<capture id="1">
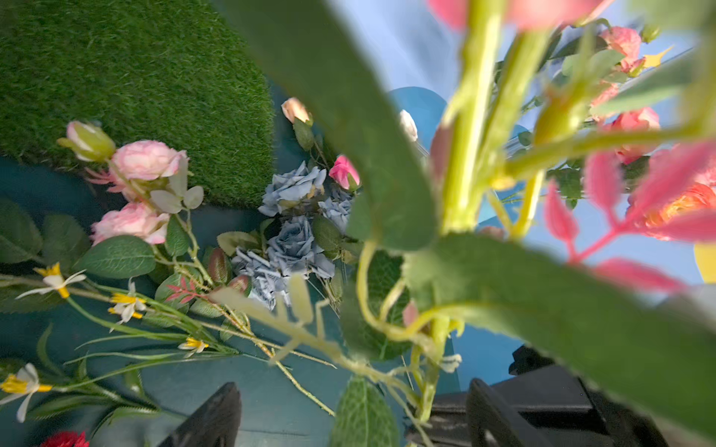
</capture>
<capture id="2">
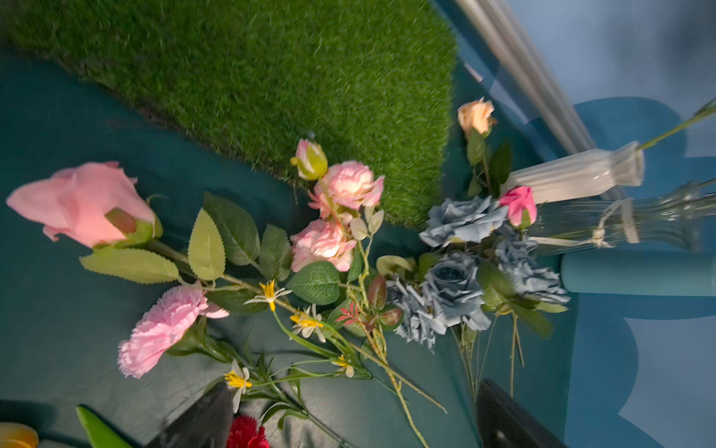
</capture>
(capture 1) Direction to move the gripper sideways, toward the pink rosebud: left.
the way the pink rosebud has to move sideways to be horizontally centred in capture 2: left.
